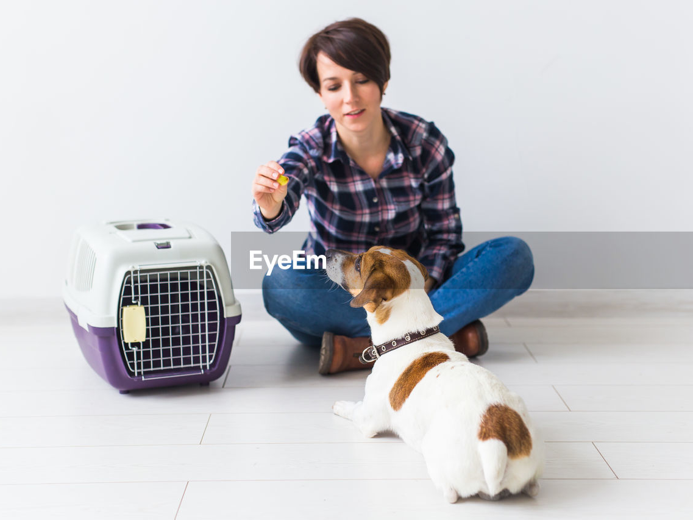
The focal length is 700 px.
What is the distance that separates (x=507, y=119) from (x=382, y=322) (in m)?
1.19

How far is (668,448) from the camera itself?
57.8 inches

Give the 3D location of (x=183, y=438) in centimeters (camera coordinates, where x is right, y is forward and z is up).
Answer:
(-36, 154, -39)

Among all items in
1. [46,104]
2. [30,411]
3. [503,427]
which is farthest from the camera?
[46,104]

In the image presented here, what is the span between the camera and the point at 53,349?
2182mm

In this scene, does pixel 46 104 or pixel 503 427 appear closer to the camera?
pixel 503 427

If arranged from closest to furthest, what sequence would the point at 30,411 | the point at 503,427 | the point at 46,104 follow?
the point at 503,427
the point at 30,411
the point at 46,104

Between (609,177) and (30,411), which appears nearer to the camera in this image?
(30,411)

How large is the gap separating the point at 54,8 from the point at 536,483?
2009 millimetres

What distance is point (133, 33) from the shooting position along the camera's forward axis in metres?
2.27

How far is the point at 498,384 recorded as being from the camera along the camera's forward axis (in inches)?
50.2

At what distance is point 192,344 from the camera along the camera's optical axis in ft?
5.80

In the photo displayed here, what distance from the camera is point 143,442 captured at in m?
1.51

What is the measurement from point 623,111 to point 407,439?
5.07 ft

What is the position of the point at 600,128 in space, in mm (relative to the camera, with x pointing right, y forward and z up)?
(867, 2399, 449)

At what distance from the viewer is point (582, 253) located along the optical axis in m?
2.50

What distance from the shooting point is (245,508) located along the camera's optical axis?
1241 millimetres

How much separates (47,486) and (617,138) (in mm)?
2025

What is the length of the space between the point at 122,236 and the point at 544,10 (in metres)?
1.53

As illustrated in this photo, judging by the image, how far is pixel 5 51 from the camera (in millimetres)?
2262

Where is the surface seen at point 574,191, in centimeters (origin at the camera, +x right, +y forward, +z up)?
(79, 244, 24)

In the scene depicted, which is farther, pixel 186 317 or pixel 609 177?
pixel 609 177

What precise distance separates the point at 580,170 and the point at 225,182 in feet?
3.99
